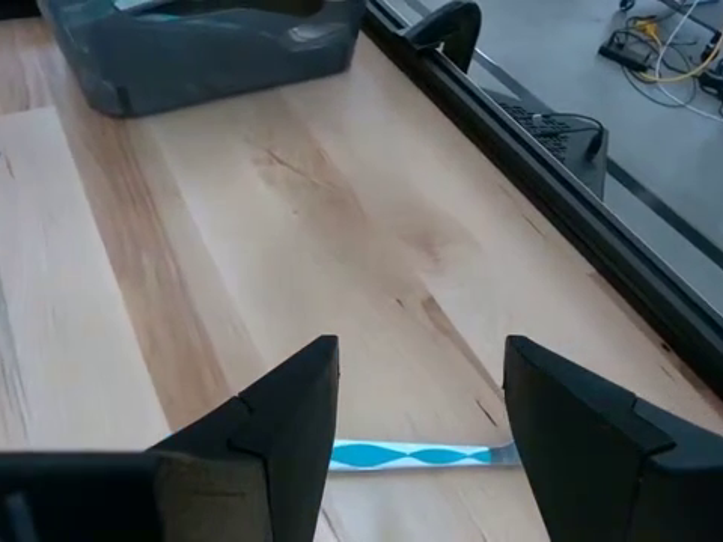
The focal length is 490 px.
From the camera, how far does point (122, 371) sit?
0.204 metres

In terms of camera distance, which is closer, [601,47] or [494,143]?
[494,143]

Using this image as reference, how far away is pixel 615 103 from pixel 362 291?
83.73 inches

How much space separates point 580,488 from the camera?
72mm

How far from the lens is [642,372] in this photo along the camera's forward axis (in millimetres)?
229

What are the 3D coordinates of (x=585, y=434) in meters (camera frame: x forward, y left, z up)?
(0.071, -0.033, -0.024)

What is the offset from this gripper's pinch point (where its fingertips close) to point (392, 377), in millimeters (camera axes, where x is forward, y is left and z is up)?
(106, 1, -28)

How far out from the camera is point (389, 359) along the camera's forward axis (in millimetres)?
220

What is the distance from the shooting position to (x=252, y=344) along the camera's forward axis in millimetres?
218

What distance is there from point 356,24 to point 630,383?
11.01 inches

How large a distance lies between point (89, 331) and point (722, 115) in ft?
8.280

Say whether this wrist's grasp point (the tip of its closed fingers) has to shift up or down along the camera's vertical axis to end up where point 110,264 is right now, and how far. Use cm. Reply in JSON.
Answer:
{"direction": "up", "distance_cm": 2.2}

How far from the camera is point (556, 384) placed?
0.080 m

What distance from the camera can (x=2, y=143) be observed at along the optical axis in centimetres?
27.3

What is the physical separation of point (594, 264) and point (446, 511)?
159 millimetres

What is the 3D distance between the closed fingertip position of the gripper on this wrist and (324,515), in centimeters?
10.4

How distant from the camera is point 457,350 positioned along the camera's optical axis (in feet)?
0.742

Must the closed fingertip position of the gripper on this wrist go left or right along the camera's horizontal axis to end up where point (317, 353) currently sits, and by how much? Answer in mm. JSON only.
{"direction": "left", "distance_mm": 23}

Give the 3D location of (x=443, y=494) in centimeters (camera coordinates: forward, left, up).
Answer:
(18.7, -3.2, -8.6)

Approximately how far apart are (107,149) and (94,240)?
0.067m

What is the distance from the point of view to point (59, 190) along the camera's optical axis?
25.8cm

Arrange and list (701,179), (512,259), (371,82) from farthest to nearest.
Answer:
(701,179), (371,82), (512,259)

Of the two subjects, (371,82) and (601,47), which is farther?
(601,47)

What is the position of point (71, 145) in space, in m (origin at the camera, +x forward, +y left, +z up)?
(0.279, 0.163, 0.071)

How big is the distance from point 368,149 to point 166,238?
132 mm

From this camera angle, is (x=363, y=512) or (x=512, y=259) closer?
(x=363, y=512)

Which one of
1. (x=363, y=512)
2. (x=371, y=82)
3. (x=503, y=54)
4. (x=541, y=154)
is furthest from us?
(x=503, y=54)
